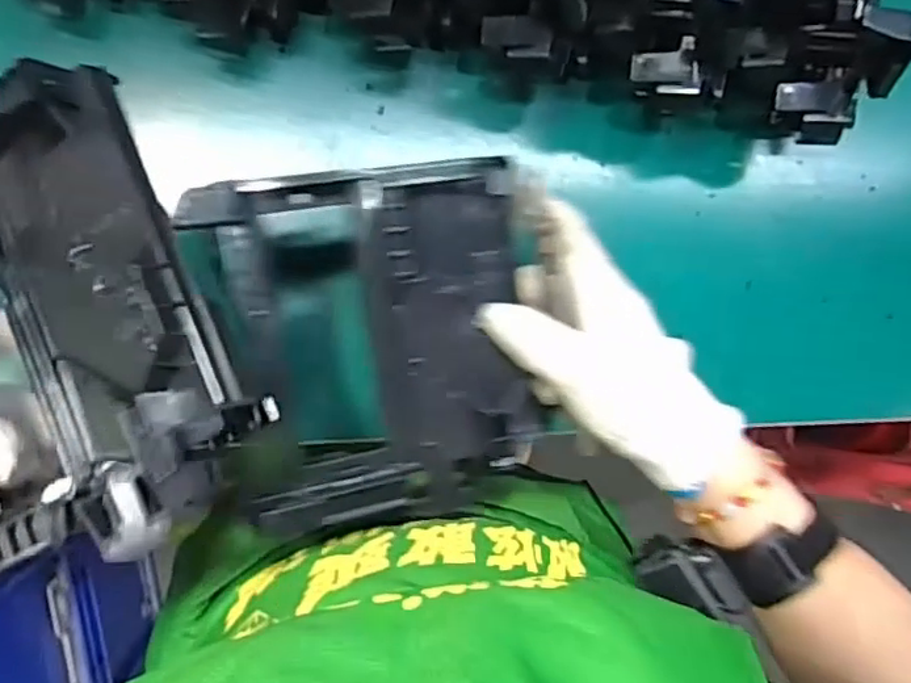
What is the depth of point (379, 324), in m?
0.360
